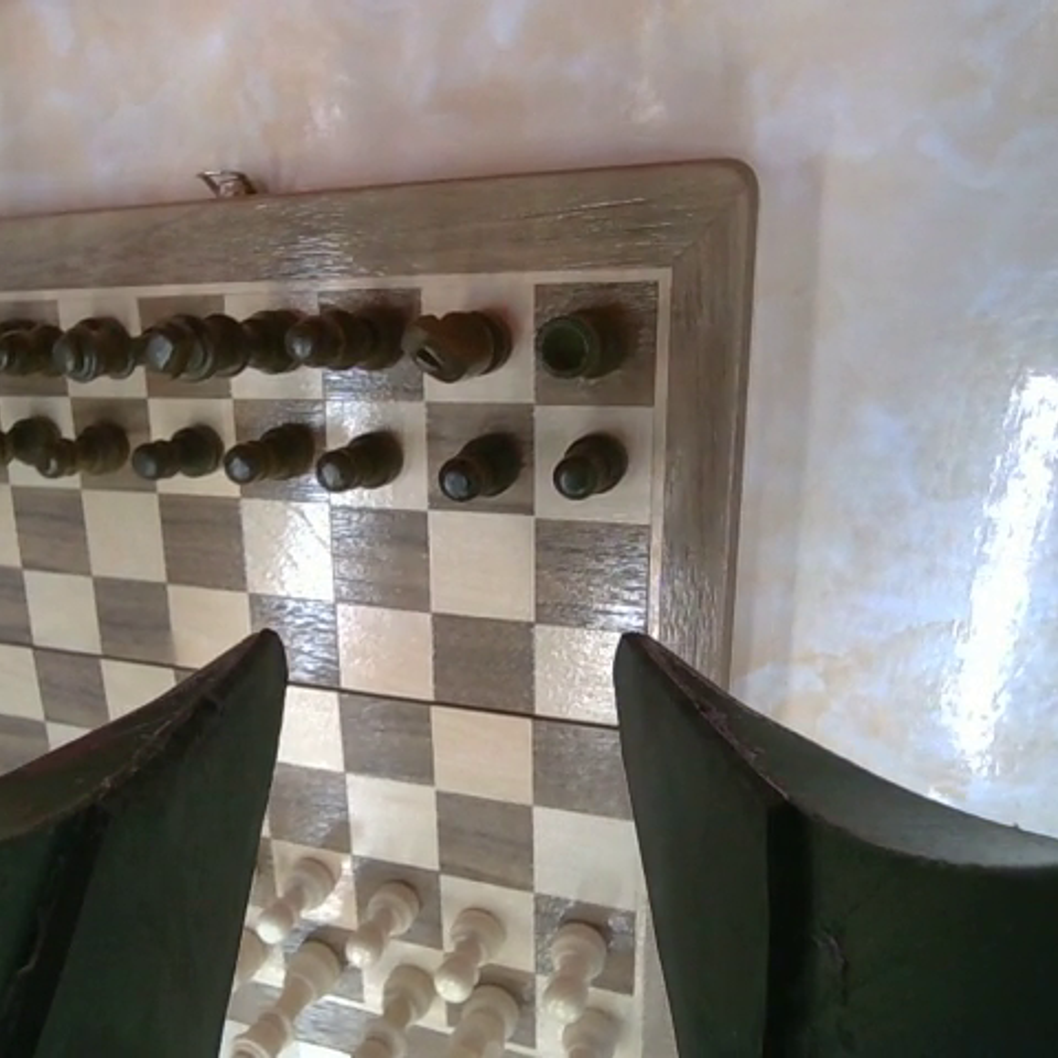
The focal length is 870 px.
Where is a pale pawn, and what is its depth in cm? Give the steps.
Position in the image: (479, 935)
Opposite edges: (439, 992), (490, 915)
Size in pixels = √((490 - 439)² + (992 - 915)²) = 92 px
Physical size ≈ 2.7 cm
Depth = focal length · physical size / size in pixels = 870 · 2.7 / 92 = 25.5 cm
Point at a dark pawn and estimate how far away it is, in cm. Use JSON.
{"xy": [591, 468], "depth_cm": 19.7}
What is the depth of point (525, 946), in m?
0.27
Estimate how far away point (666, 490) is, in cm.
21.7
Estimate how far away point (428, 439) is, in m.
0.23
